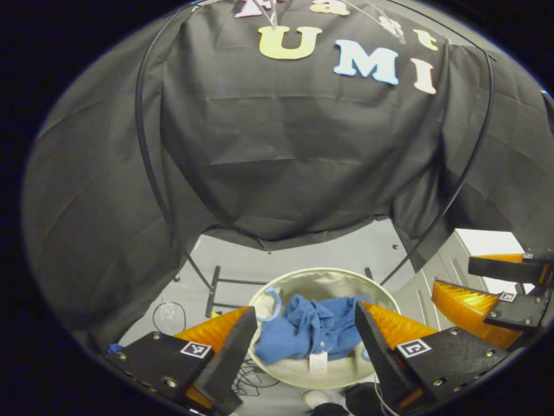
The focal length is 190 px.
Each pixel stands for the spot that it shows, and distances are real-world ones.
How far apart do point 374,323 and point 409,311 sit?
0.77 m

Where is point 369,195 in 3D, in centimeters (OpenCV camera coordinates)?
(49.9, -8.2, 95.0)

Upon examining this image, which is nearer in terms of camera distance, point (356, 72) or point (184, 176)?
point (356, 72)

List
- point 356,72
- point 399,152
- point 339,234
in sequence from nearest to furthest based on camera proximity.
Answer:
point 356,72
point 399,152
point 339,234

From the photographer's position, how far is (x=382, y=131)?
0.74 metres

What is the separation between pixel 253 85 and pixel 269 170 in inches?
17.46

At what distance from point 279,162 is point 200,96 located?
512 millimetres

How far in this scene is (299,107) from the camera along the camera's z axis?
2.301ft

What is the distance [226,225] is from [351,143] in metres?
0.85

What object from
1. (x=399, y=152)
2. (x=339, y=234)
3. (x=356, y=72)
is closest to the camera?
(x=356, y=72)

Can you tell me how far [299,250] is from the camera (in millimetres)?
1005

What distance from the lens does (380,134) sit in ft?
2.45

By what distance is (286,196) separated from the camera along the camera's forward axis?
0.93 m

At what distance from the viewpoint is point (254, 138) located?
2.548 feet

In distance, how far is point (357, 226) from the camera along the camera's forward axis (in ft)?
3.49

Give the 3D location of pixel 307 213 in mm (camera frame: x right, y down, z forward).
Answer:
(158, 34, 997)

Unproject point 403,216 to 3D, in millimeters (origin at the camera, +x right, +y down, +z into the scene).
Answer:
(769, 58, 985)

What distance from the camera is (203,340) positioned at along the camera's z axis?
0.09 m

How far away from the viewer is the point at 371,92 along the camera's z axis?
635mm

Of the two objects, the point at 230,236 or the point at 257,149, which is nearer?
the point at 257,149

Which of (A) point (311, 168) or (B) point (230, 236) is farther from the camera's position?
(B) point (230, 236)

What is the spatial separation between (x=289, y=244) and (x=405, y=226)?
2.408ft

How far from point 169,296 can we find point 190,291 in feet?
0.49
